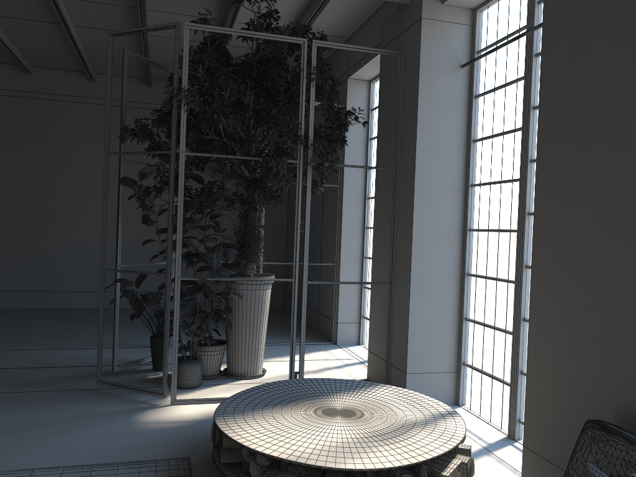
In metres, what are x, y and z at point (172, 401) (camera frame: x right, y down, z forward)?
(-1.30, 1.46, 4.92)

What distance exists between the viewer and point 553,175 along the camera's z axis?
329cm

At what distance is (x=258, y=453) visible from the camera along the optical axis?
3.17 meters

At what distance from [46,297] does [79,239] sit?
3.87 feet

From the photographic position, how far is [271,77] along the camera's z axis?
5.70 m

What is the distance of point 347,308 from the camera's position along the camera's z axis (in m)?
7.83

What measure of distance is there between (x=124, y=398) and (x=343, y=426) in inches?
98.3

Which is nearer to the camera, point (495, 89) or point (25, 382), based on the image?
point (495, 89)

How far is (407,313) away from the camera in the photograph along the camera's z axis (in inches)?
203

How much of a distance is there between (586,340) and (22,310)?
939 cm

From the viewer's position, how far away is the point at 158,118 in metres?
5.39

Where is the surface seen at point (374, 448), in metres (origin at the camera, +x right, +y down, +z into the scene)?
(0.33, 1.22, 3.20)

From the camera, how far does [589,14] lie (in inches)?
120

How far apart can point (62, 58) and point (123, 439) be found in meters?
7.40

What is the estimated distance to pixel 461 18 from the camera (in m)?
5.19

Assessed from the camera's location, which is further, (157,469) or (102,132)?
(102,132)

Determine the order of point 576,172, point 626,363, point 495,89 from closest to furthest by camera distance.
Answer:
point 626,363 → point 576,172 → point 495,89

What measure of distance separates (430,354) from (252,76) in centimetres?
322

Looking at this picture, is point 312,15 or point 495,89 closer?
point 495,89

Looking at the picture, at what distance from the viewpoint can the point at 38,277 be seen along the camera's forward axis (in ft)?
32.6

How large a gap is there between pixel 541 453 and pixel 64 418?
11.9 feet

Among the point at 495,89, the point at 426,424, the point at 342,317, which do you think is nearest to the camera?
the point at 426,424

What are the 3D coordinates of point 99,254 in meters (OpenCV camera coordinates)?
(-4.06, 0.30, 10.20)
